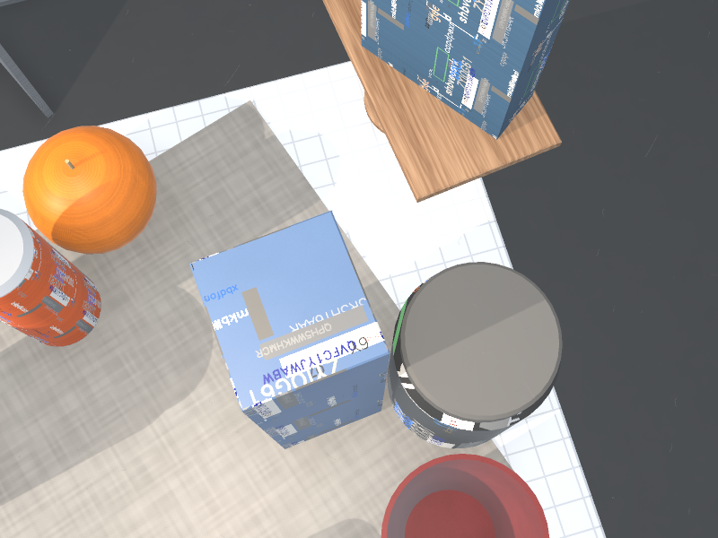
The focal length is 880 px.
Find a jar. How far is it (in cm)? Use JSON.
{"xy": [472, 354], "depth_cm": 44.2}
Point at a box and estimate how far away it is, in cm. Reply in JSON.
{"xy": [295, 330], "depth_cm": 37.7}
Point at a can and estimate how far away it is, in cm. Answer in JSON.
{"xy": [43, 288], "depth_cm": 49.3}
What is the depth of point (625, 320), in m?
1.528
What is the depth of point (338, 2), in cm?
54.1
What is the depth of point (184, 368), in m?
0.584
